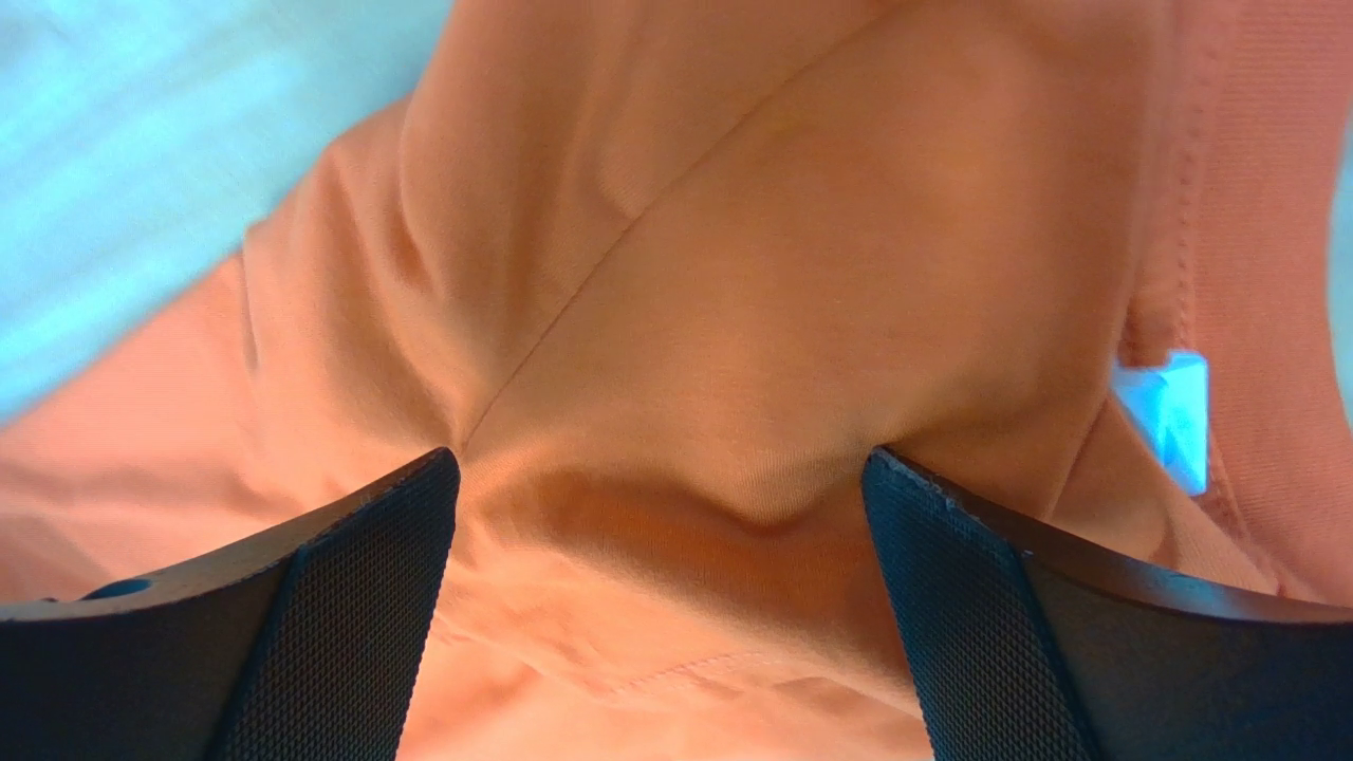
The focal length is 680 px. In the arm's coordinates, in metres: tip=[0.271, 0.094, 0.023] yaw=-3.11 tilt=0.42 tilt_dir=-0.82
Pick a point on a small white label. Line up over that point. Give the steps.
Small white label: pixel (1165, 415)
Spot straight below the gripper: (665, 456)
Gap right in the image ≈ 0.092 m
Gap up in the image ≈ 0.023 m
Image right, in the arm's axes = (cos(yaw), sin(yaw)) = (cos(-3.11), sin(-3.11)) = (-1.000, -0.032)
Image up, in the arm's axes = (-sin(yaw), cos(yaw)) = (0.032, -1.000)
Move = gap right * image right + gap up * image up = 0.092 * (-1.000, -0.032) + 0.023 * (0.032, -1.000) = (-0.091, -0.026) m
Goal = tip + move = (0.271, 0.094) + (-0.091, -0.026) = (0.180, 0.068) m
Length of the move = sqrt((-0.091)^2 + (-0.026)^2) = 0.095 m
Lined up already (within 0.02 m)? 0.095 >= 0.02, so no
